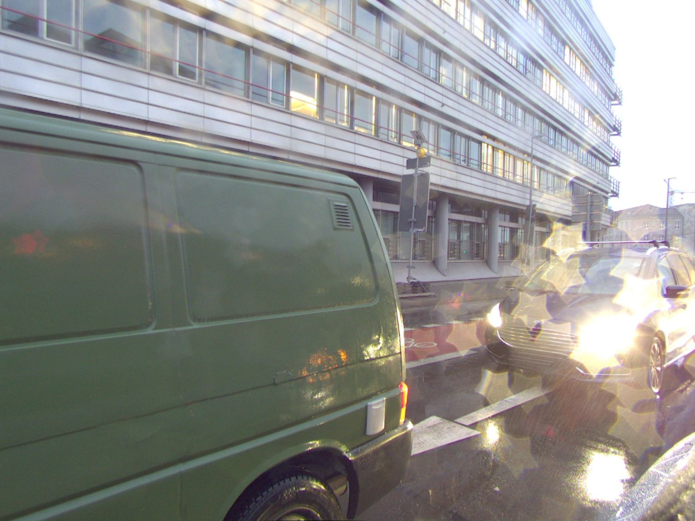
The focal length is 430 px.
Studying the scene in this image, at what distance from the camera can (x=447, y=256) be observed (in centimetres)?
2171

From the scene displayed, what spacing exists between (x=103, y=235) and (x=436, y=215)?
71.4 ft

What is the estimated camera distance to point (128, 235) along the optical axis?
1185mm

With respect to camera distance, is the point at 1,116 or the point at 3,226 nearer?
the point at 3,226

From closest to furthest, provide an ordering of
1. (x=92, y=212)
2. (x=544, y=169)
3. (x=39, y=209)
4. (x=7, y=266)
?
(x=7, y=266) < (x=39, y=209) < (x=92, y=212) < (x=544, y=169)

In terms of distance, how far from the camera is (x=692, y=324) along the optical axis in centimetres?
604

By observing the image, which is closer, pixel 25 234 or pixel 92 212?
pixel 25 234

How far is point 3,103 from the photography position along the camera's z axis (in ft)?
3.73

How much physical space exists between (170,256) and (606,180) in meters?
48.9

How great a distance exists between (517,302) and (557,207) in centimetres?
2966

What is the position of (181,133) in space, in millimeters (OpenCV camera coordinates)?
(-608, -447, 1531)

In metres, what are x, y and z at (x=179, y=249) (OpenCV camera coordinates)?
(-0.56, -0.04, 1.41)

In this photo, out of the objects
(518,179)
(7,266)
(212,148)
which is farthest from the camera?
(518,179)

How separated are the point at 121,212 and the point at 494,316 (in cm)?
534

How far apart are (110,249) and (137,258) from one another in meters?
0.07

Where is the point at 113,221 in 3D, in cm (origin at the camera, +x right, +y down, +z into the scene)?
(-66, -11, 117)

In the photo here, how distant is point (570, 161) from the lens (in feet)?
112

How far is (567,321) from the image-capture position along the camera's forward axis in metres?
4.93

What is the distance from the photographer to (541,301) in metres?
5.44

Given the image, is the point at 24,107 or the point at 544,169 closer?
the point at 24,107

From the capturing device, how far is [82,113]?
4.20 ft

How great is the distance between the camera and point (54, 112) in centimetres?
125

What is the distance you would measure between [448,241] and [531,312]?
16618 millimetres
